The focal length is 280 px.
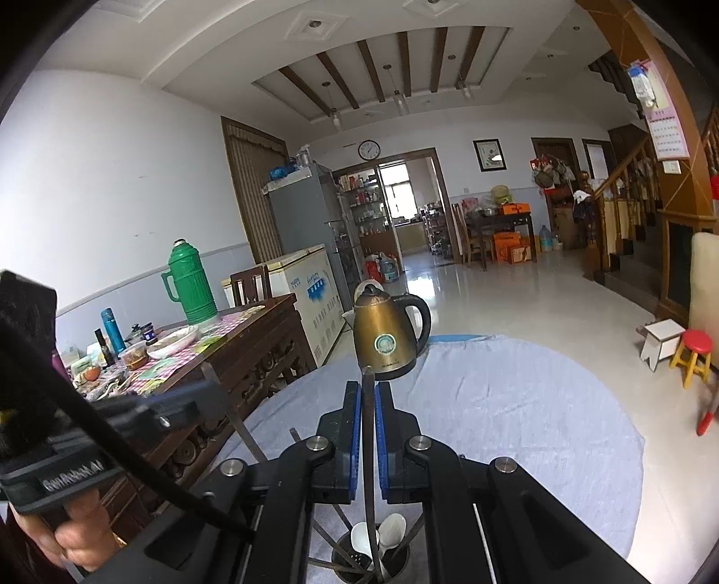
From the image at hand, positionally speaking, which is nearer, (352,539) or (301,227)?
(352,539)

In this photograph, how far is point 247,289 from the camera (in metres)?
1.53

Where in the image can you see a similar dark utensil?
[367, 407]

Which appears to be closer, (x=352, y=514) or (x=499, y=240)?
(x=352, y=514)

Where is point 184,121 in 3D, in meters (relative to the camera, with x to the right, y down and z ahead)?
(-1.555, -1.687, 1.550)

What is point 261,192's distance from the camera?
2.82 metres

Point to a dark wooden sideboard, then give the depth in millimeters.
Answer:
(252, 355), 772 millimeters

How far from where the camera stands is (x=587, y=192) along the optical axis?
197.0cm

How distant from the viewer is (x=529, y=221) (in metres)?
3.38

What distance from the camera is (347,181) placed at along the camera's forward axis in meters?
4.43

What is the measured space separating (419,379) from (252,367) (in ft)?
1.57

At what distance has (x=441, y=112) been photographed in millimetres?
3606

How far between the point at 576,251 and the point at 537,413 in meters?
4.53

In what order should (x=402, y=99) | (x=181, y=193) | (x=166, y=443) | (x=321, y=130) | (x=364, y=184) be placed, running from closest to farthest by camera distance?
(x=166, y=443) → (x=181, y=193) → (x=402, y=99) → (x=321, y=130) → (x=364, y=184)

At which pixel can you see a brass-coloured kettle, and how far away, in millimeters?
(389,335), 672 millimeters

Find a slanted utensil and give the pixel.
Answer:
[234,420]

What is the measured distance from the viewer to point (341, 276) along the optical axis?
3.04 meters

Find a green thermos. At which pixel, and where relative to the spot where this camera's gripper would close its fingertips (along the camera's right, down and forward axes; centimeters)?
(191, 283), offset (-61.0, -15.2, 70.6)

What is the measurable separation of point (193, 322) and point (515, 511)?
1059mm

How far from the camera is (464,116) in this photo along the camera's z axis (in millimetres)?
3554

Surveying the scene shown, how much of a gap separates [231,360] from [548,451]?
0.75 meters

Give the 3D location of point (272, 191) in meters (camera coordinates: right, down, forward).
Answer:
(-1.076, -1.464, 2.867)
